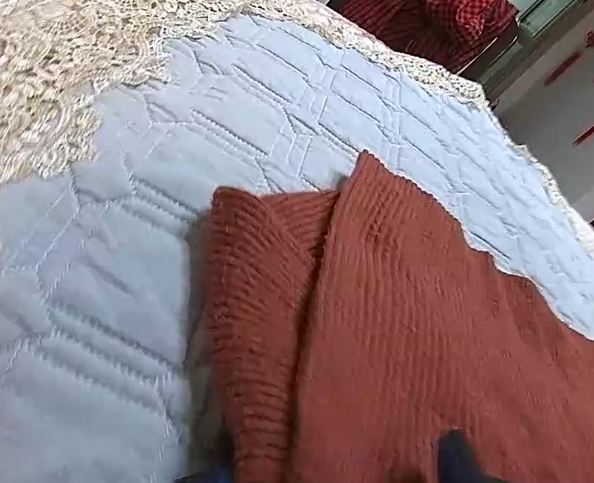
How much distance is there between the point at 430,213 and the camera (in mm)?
223

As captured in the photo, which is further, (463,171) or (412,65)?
(412,65)

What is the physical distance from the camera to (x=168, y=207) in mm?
155

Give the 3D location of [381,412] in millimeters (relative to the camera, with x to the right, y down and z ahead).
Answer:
(25, 51, 124)

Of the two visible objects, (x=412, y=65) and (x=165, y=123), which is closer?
(x=165, y=123)

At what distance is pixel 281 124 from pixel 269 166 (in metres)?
0.04

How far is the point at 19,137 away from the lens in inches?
5.58

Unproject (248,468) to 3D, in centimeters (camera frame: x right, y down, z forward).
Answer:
(-1.3, 5.3, 9.4)

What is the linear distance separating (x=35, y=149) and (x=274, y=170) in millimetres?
106

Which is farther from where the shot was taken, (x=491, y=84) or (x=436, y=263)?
(x=491, y=84)

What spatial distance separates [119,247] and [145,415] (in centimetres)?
5.5

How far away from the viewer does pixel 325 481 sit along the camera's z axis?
0.10m

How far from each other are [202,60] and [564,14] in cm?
363.9

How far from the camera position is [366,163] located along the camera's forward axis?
0.710 feet

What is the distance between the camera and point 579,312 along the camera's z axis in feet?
1.06

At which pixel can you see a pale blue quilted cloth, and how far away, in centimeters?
[74, 288], 11.7 centimeters

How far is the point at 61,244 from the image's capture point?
12.4cm

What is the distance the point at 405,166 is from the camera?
286mm
